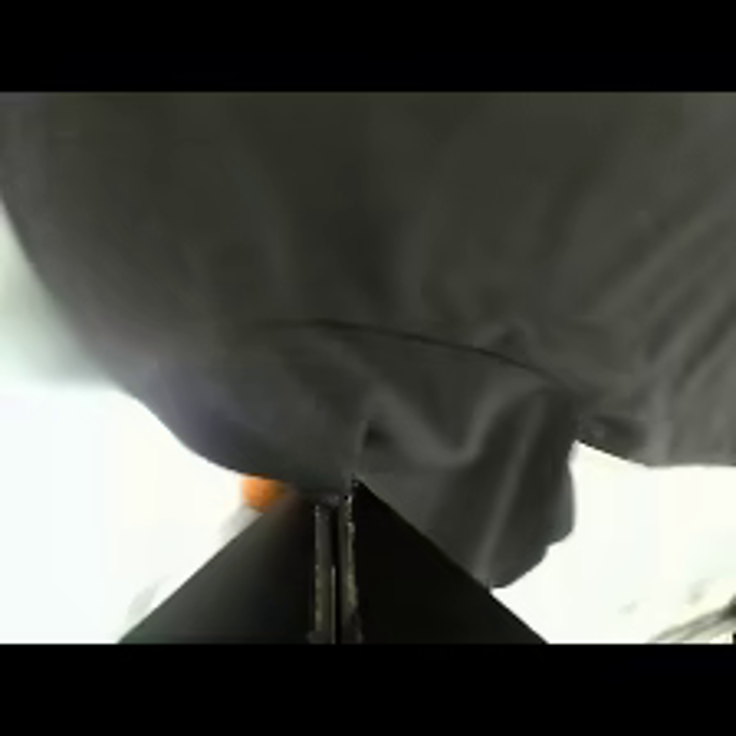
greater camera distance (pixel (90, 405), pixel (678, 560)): pixel (678, 560)
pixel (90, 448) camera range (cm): 16.5
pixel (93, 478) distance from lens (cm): 17.0
